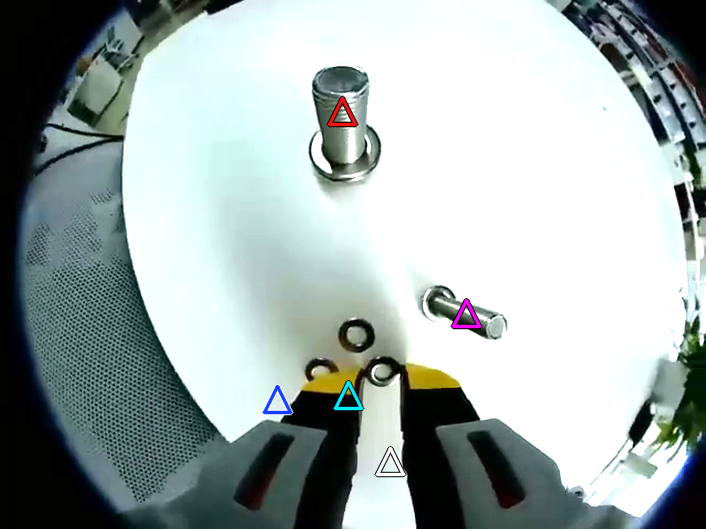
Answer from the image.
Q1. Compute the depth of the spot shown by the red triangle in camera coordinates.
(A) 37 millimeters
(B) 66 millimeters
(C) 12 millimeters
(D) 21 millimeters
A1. (B)

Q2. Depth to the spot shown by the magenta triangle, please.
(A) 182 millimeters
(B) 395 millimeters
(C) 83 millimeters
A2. (C)

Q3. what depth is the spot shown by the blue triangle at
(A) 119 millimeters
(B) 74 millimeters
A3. (A)

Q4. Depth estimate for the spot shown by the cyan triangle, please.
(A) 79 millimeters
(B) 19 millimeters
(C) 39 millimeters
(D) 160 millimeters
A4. (A)

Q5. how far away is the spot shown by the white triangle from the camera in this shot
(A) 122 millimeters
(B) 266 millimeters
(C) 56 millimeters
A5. (A)

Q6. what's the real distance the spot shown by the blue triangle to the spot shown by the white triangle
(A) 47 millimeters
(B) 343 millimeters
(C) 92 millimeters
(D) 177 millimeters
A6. (C)

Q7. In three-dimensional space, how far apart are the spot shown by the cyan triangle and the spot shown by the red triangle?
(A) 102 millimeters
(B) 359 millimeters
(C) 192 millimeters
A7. (A)

